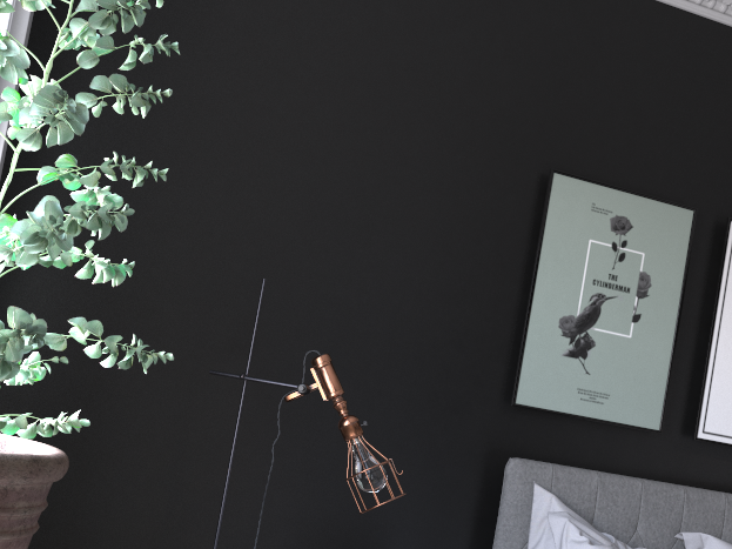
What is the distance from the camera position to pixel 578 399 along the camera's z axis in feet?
15.3

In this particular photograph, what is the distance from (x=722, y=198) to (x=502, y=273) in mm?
1237

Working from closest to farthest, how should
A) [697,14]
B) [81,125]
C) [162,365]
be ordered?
[81,125], [162,365], [697,14]

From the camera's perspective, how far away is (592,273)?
473 centimetres

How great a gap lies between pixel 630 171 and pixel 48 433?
3.86m

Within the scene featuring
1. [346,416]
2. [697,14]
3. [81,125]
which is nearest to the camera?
[81,125]

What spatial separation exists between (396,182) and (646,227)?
1.23m

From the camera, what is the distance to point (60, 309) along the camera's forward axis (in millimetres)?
4041

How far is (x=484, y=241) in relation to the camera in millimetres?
4628

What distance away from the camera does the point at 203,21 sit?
4.30m

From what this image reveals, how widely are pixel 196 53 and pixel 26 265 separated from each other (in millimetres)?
3145

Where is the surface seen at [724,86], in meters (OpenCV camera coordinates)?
(1.73, -0.91, 5.09)

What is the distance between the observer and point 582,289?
4.71 m

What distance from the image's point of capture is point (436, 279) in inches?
179

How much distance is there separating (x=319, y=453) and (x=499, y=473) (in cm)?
84

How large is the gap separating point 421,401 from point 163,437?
1.11 m

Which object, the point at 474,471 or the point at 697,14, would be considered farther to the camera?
the point at 697,14

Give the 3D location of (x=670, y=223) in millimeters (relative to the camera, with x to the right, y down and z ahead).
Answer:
(1426, -235, 4881)

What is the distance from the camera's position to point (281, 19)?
440 cm

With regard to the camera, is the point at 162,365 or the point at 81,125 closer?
the point at 81,125

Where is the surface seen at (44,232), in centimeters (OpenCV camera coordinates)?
(-38, -5, 123)

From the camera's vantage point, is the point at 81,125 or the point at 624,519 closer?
the point at 81,125

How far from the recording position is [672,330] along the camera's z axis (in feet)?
15.9
